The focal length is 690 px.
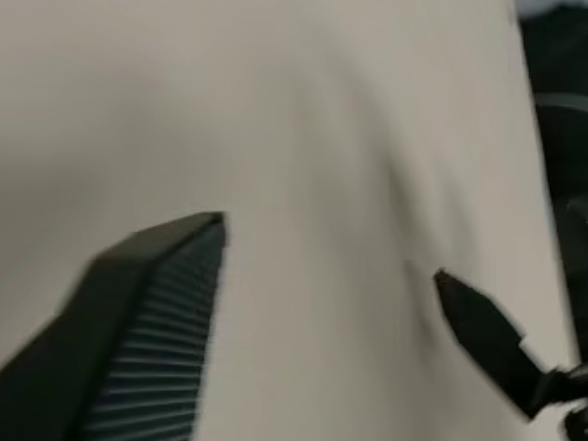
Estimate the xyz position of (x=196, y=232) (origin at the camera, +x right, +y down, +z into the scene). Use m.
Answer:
(-0.013, 0.002, 0.096)

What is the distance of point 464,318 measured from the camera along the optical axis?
29.2 centimetres

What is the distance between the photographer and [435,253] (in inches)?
14.14

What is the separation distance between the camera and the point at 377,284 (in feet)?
0.953

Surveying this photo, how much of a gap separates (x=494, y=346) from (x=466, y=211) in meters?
0.156

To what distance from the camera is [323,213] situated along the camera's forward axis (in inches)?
10.20

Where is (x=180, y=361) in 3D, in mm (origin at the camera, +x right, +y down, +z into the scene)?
(-13, 17, 86)

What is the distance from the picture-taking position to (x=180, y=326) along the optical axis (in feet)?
0.284

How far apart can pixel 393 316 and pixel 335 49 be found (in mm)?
120

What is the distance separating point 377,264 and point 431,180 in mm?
102

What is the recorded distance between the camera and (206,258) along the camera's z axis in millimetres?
99

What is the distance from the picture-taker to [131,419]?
2.79 inches

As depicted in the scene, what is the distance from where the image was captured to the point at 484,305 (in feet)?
0.951

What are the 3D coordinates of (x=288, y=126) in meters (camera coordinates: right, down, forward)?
(-0.001, -0.034, 0.248)

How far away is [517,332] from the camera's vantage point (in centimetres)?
28.3
